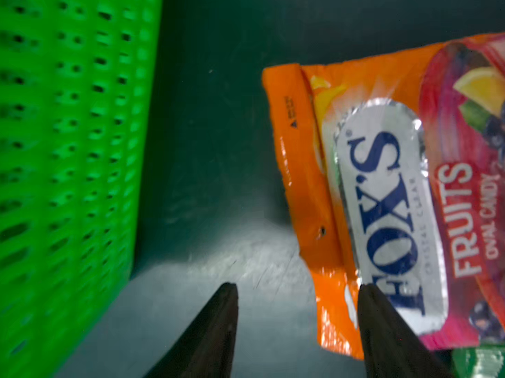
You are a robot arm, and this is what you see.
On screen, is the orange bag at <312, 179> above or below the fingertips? above
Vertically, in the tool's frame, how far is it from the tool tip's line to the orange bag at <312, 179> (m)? 0.040 up
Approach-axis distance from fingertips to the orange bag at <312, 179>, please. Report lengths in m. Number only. 0.023
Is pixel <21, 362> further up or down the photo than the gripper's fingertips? down
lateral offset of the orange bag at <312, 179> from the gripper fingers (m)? 0.006 right
